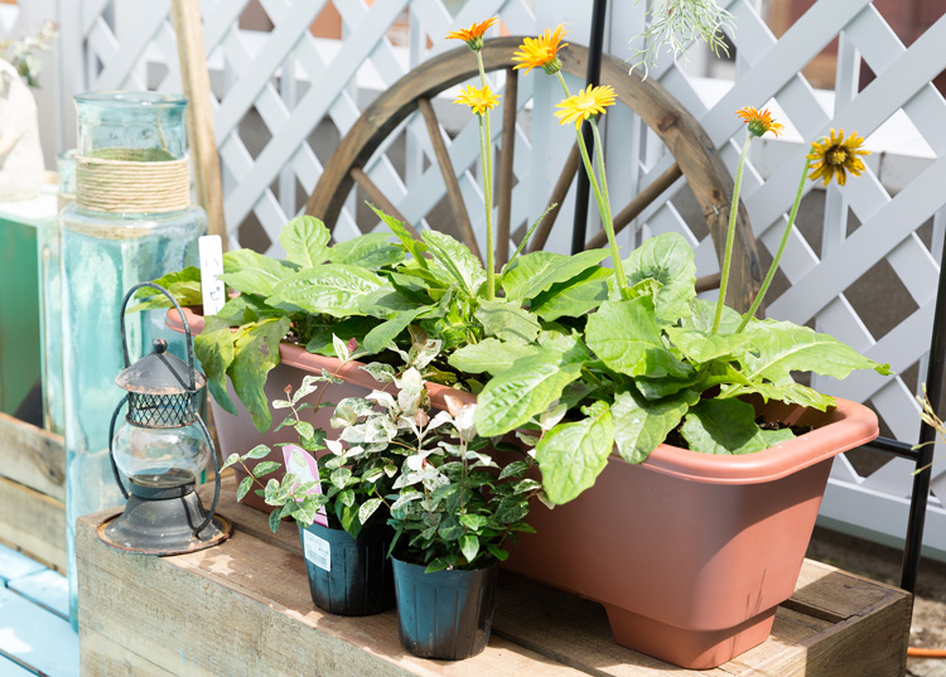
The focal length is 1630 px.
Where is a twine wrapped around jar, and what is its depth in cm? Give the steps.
Pixel: (133, 183)
Endpoints: (76, 180), (189, 184)
Span in pixels = sqrt((189 - 76)^2 + (184 - 180)^2) = 113 px
Actual span ≈ 12.7 cm
Depth = focal length * actual span / span in pixels = 1630 * 12.7 / 113 = 183.2 cm
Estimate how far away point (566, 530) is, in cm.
137.7
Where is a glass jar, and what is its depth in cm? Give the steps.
Pixel: (109, 262)
Endpoints: (71, 618), (143, 92)
Span in pixels = sqrt((143 - 71)^2 + (618 - 92)^2) = 531 px
Actual span ≈ 60.4 cm
Depth = focal length * actual span / span in pixels = 1630 * 60.4 / 531 = 185.4 cm
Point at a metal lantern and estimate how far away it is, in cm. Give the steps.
Pixel: (162, 454)
Endpoints: (154, 285), (167, 552)
Span in pixels = sqrt((167 - 154)^2 + (552 - 285)^2) = 267 px
Actual span ≈ 25.9 cm
Depth = focal length * actual span / span in pixels = 1630 * 25.9 / 267 = 158.1 cm
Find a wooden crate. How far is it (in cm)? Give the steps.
Pixel: (531, 619)
Endpoints: (83, 607), (903, 644)
Span in pixels = sqrt((903 - 83)^2 + (644 - 607)^2) = 821 px
Actual span ≈ 74.2 cm
Depth = focal length * actual span / span in pixels = 1630 * 74.2 / 821 = 147.3 cm
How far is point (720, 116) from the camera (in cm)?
191.3
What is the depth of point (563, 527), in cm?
137.9
